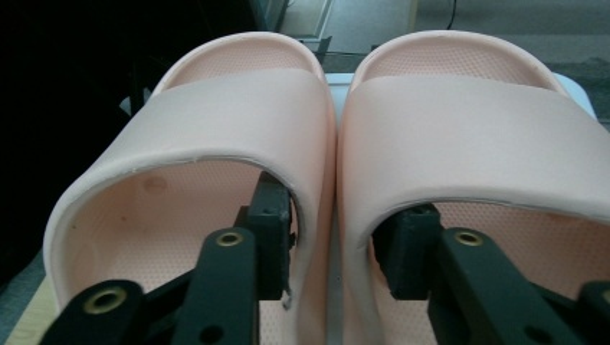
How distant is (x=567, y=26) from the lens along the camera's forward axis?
1.477 metres

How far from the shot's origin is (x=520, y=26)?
154.0 cm

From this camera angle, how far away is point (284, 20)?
1.747 metres

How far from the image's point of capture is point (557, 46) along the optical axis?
142.5cm

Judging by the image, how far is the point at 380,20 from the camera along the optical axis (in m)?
1.596

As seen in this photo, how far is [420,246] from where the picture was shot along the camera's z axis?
76 millimetres

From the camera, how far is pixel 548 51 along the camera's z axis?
142.0 centimetres

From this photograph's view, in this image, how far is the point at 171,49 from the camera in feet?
4.590

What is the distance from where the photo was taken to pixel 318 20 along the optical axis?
1680mm
